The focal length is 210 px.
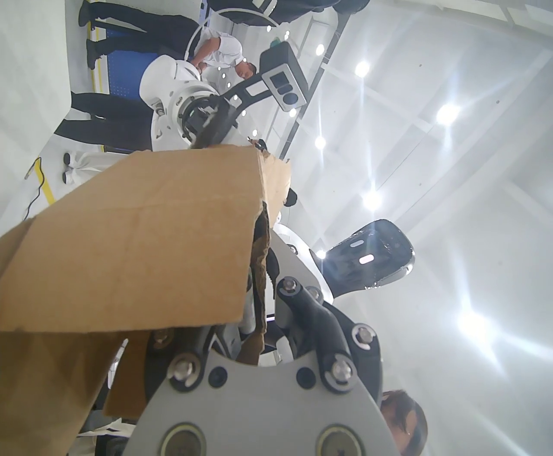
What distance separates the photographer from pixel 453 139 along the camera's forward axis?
307.5 centimetres

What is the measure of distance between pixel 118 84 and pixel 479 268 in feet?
17.84

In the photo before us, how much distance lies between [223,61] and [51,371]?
9.526 ft

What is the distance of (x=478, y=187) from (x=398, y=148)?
55.56 inches

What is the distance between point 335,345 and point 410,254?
0.56 metres

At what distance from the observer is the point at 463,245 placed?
2.94 meters

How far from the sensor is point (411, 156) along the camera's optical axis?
3573mm

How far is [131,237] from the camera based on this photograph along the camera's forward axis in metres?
0.07

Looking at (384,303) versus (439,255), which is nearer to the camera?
(439,255)

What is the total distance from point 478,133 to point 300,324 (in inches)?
175.44

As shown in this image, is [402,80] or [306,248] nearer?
[306,248]

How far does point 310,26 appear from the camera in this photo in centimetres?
438.7

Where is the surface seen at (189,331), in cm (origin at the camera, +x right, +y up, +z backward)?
(-2.6, -3.4, -6.9)

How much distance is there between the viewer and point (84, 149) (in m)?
2.13

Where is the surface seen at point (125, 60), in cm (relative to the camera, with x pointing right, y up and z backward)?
(-163.0, 202.1, -226.6)

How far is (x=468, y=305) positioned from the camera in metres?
2.81

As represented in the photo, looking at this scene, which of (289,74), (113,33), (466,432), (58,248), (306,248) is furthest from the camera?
(466,432)

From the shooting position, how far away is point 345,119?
434.0 cm

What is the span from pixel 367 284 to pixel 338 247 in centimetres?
12.8

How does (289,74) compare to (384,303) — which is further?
(384,303)

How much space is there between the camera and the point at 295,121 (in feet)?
17.32

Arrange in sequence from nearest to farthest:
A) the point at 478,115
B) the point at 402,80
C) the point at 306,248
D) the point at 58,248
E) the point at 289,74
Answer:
the point at 58,248 → the point at 289,74 → the point at 306,248 → the point at 478,115 → the point at 402,80

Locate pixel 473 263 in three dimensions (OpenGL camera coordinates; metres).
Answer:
(3.030, -0.461, -2.816)
